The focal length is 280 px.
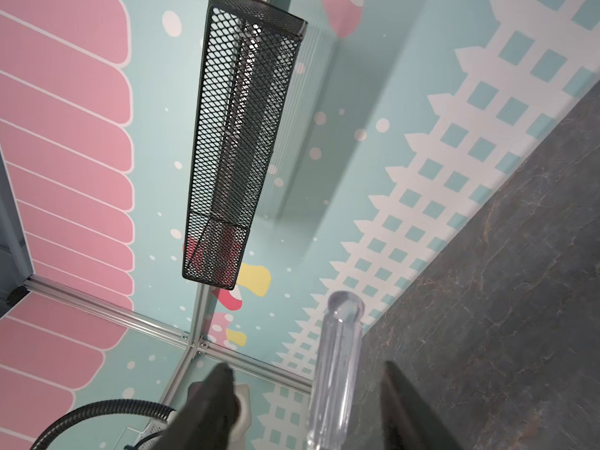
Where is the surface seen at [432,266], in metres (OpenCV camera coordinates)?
(0.246, 0.072, 0.510)

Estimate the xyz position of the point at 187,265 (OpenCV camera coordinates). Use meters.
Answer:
(-0.177, 0.059, 0.448)

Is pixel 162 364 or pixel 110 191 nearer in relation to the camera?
pixel 110 191

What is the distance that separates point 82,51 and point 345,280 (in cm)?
64.0

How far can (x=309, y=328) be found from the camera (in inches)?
30.84

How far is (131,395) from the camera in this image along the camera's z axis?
775mm

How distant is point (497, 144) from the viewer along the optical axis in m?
0.42

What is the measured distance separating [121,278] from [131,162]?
387mm

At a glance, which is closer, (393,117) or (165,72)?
(393,117)

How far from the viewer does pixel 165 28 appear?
430 millimetres

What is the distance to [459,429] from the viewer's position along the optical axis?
33.7 cm

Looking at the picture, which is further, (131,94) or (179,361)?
(179,361)

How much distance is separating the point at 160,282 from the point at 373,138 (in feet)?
2.19

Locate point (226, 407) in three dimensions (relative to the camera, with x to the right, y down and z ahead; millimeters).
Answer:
(-24, 57, 95)

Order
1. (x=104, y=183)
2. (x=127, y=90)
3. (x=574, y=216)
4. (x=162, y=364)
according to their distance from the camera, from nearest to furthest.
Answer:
(x=574, y=216) → (x=127, y=90) → (x=104, y=183) → (x=162, y=364)

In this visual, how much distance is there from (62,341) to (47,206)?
36.6cm

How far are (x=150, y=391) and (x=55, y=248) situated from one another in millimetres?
459

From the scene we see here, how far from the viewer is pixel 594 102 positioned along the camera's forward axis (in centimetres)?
31.6

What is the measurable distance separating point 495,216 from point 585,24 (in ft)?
0.78

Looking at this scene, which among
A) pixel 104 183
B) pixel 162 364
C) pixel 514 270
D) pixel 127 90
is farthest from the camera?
pixel 162 364

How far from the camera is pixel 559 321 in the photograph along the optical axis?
0.27m

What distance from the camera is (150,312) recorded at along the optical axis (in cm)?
88.4

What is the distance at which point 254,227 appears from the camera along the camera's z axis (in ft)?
2.04
